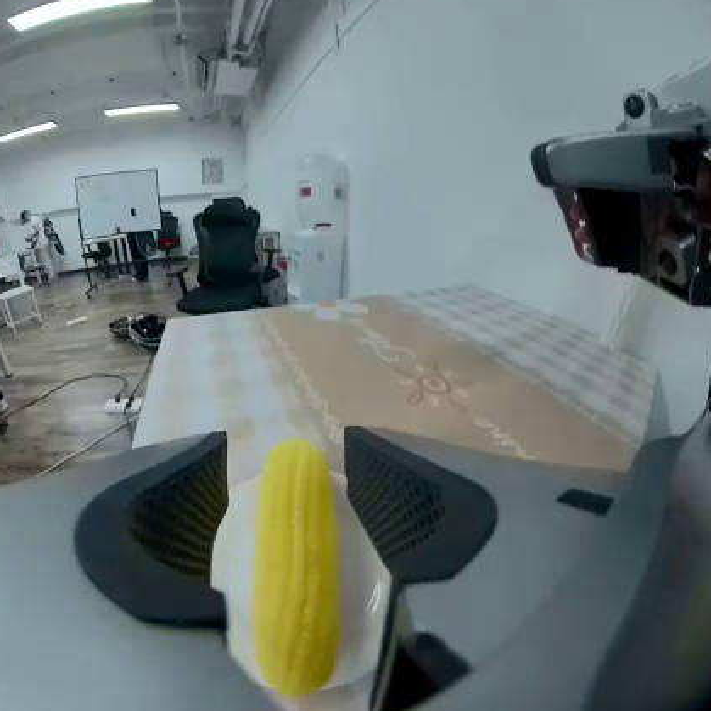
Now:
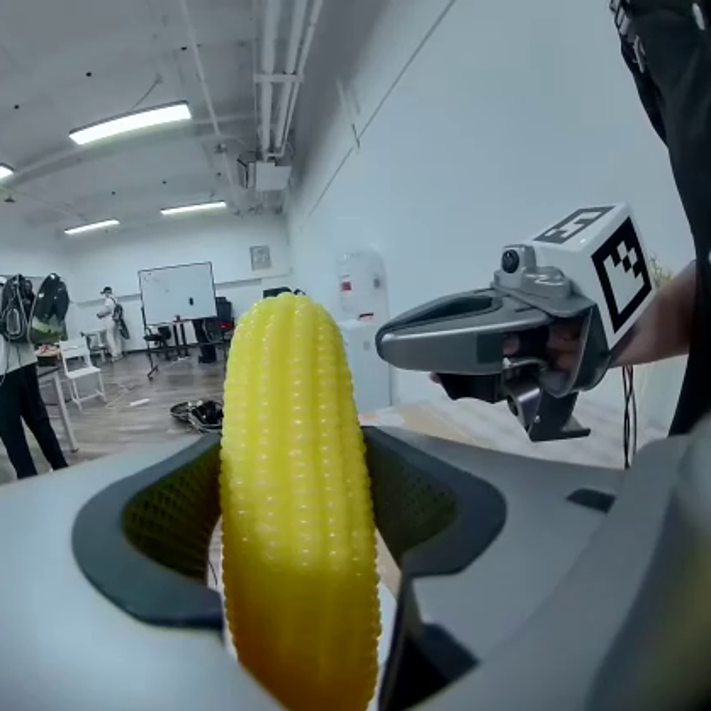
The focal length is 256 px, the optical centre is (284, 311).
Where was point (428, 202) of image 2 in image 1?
[407, 106]
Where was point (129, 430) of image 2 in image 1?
[66, 350]
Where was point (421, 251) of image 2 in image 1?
[391, 159]
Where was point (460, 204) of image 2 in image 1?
[442, 110]
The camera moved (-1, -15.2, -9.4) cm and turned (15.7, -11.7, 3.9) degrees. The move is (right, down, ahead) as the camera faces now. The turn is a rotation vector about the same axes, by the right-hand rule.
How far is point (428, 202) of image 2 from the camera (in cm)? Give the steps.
In image 1: (407, 106)
Lens distortion: too large to triangulate
Depth by eye ≈ 101.3 cm
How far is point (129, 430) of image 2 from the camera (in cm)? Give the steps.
In image 1: (66, 350)
Lens distortion: too large to triangulate
Depth by eye ≈ 247.8 cm
